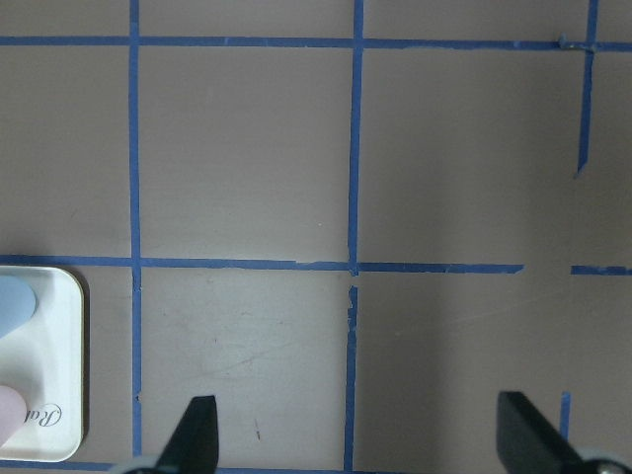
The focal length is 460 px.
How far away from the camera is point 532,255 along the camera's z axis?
1.652 feet

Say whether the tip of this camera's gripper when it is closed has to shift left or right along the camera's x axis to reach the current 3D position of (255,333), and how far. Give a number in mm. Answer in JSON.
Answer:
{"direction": "left", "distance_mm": 84}

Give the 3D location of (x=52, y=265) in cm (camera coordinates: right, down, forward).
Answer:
(-30.0, 3.0, 51.7)

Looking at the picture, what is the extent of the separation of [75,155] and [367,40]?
0.344 meters

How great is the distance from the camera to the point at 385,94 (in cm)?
49.5

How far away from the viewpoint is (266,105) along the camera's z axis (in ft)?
1.635

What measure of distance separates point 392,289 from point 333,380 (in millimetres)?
123

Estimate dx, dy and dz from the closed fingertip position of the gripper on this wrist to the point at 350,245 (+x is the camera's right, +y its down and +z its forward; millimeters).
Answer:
(22, -50, 347)

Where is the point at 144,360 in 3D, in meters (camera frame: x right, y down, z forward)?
(-0.199, 0.139, 0.523)

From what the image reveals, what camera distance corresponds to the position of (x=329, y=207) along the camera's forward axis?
0.505 m

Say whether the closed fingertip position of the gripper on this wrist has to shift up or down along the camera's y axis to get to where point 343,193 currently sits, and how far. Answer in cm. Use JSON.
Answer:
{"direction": "up", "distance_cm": 10.8}

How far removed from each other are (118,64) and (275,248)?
0.263 metres

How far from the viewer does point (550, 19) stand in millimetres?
485

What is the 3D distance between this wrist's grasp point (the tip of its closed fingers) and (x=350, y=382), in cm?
37.4

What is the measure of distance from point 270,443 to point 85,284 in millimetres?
277

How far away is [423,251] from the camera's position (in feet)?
1.660

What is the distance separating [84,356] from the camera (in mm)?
523

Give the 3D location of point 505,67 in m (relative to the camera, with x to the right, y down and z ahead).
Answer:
(0.199, -0.183, 0.490)

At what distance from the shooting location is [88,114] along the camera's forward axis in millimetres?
503

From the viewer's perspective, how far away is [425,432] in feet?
1.708

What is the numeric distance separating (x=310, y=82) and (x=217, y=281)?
0.242m

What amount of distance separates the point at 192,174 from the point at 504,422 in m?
0.435
